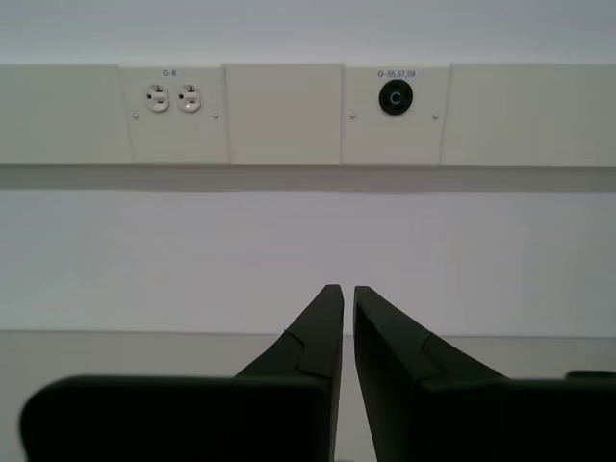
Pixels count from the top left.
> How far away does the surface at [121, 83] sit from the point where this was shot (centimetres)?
44.9 centimeters
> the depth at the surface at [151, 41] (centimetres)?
47.1 centimeters
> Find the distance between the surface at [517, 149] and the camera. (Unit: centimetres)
47.5 centimeters
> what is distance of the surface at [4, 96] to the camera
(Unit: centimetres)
45.9 centimeters
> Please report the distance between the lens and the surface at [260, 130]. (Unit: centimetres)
47.0 centimeters
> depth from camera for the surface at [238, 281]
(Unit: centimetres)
60.5 centimeters
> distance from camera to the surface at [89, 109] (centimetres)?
46.3 centimeters
